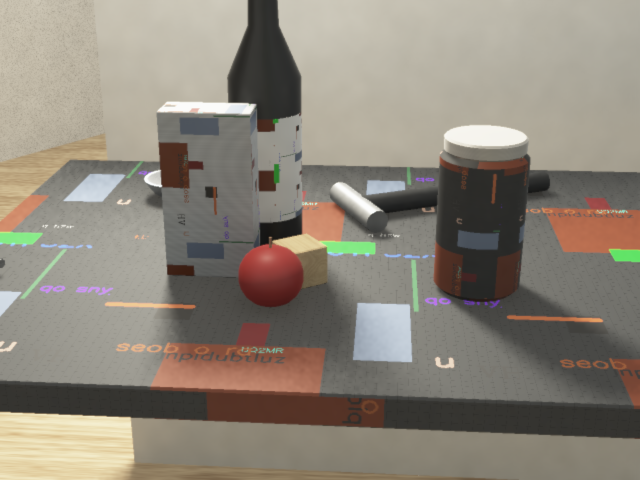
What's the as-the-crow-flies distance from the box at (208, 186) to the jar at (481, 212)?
0.263 m

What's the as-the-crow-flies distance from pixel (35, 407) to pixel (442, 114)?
0.895 m

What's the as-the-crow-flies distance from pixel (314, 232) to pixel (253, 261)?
0.213 m

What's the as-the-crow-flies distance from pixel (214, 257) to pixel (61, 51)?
3.024 m

